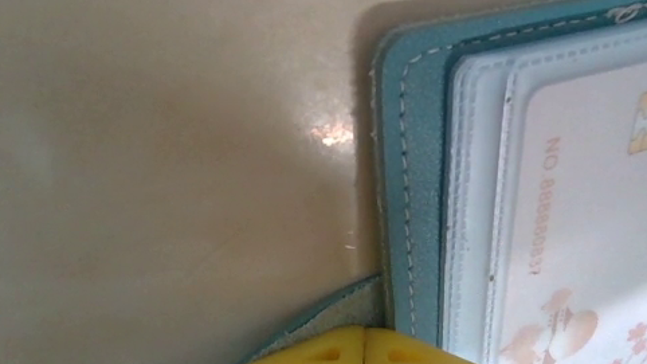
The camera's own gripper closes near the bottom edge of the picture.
Give me the side offset to the white credit card near (618, 159), measured from the fingertips.
I need to move sideways to line up with the white credit card near (618, 159), and the move is 1.7 inches right.
Homework: in the wrist camera image, how far above or below the gripper axis is the white credit card near (618, 159)?
In the gripper's frame, the white credit card near (618, 159) sits relative to its pointing line, up or down, at 1.3 inches up.
Project the fingertip-to-white credit card near (618, 159) vector onto the approach axis: how long is it?
The fingertips would draw level with the white credit card near (618, 159) after a forward move of 0.5 inches.
